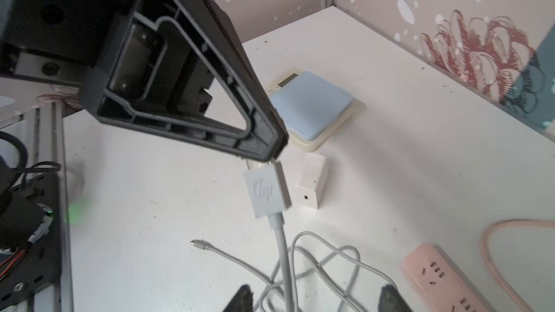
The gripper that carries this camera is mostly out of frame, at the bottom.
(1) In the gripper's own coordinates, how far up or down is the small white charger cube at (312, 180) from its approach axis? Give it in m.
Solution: 0.096 metres down
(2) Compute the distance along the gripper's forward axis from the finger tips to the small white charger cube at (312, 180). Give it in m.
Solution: 0.229 metres
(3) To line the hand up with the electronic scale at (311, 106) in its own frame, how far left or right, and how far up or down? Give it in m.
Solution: 0.009 metres left, 0.044 metres down
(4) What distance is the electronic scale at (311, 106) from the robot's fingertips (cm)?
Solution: 38.3 centimetres
